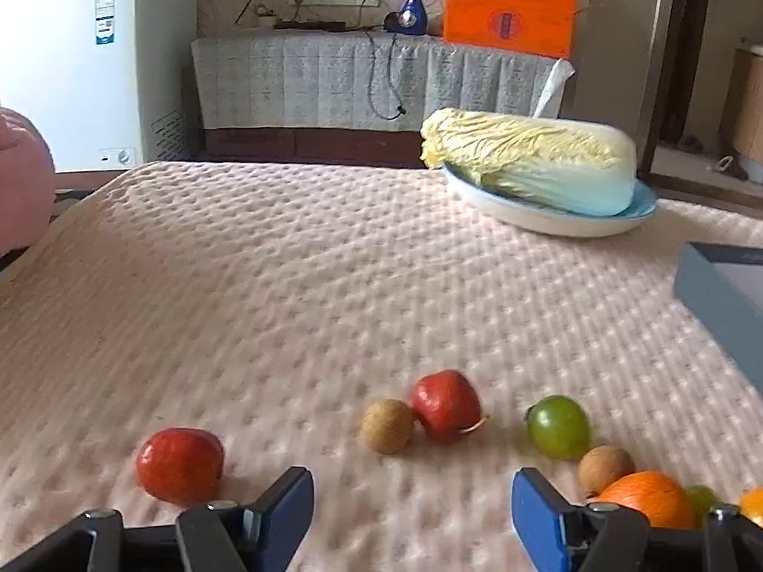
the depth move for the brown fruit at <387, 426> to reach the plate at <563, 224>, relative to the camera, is farther
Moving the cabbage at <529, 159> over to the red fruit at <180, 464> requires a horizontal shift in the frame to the left.
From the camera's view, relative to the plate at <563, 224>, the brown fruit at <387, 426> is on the left.
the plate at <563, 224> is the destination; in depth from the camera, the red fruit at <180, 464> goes farther
